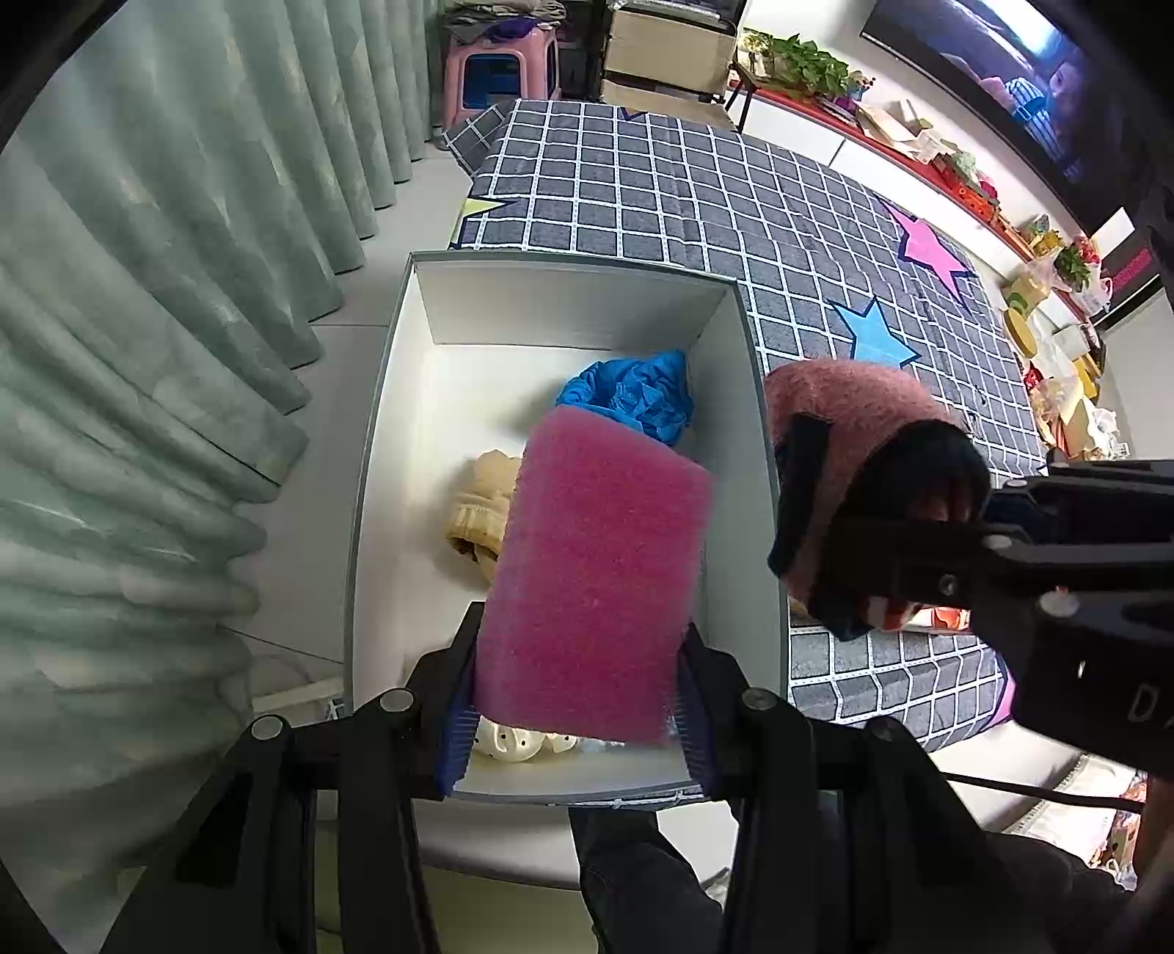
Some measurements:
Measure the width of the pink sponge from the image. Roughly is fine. 44 millimeters.
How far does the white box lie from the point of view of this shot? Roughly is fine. 283 millimeters.
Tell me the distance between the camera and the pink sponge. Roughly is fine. 91 millimeters.
